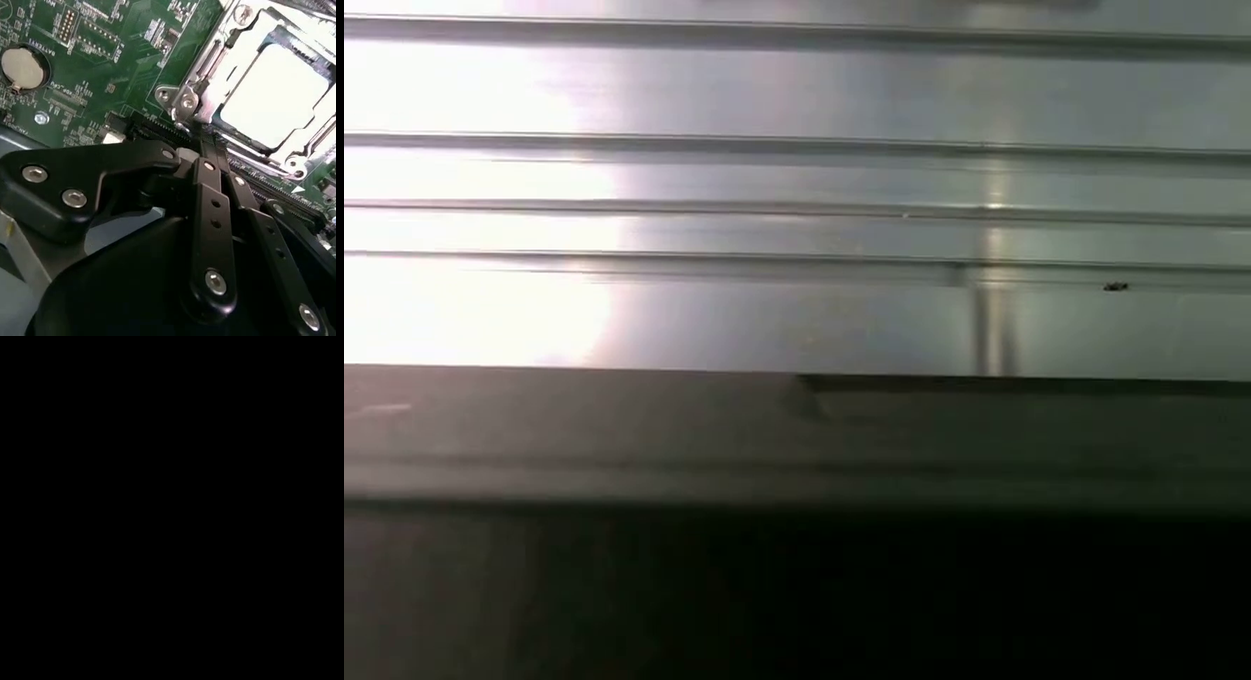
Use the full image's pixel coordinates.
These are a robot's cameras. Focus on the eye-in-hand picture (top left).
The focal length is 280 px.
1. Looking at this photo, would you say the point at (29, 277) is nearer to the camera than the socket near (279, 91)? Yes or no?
Yes
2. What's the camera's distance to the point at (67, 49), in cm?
Close to 13.7 cm.
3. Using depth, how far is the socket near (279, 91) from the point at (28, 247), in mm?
Just about 122 mm.
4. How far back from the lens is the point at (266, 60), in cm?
It's roughly 12.5 cm from the lens.
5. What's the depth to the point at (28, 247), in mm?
About 68 mm.
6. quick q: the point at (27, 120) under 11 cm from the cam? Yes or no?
No
